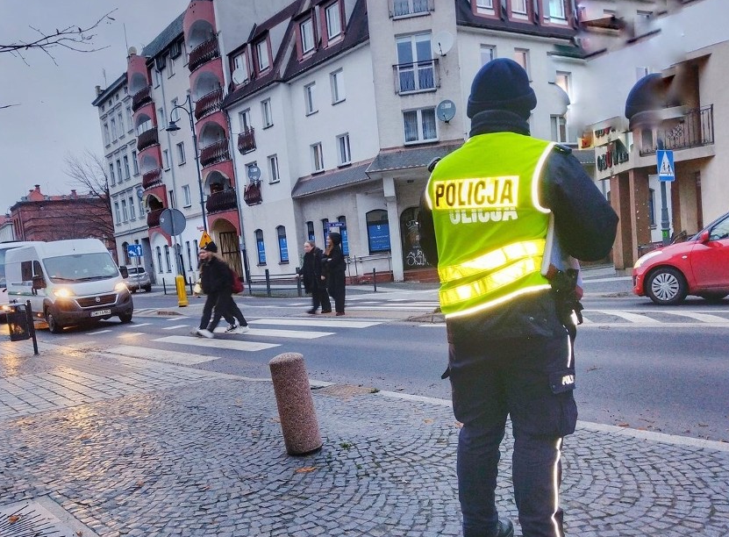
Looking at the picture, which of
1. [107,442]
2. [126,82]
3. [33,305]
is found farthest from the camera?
[126,82]

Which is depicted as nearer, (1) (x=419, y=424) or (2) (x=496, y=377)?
(2) (x=496, y=377)

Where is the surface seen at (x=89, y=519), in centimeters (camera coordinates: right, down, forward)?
(-161, 147, 352)

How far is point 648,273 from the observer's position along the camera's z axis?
1139 centimetres

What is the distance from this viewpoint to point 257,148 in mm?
32823

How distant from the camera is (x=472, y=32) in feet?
83.9

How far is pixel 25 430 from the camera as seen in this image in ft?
18.7

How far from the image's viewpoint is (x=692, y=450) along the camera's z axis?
3.75 metres

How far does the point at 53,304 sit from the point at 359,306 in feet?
27.4

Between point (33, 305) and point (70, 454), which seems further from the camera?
point (33, 305)

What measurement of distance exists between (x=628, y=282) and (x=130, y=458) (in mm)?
15173

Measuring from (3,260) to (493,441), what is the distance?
23875mm

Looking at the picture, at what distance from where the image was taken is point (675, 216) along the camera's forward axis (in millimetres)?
20451

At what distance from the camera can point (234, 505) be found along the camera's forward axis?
351 centimetres

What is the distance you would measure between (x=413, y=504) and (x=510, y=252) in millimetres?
1688

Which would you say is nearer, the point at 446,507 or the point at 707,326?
the point at 446,507

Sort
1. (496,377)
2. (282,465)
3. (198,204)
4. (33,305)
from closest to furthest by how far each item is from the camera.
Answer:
(496,377) < (282,465) < (33,305) < (198,204)

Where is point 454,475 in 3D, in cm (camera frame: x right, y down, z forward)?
(56, 128, 369)

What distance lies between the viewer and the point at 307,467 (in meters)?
4.04

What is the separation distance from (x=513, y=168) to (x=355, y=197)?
24.8m

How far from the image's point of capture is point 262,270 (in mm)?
33802

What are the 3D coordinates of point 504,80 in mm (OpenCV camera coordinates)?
(588, -788, 2506)

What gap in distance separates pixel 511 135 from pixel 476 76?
1.12 feet
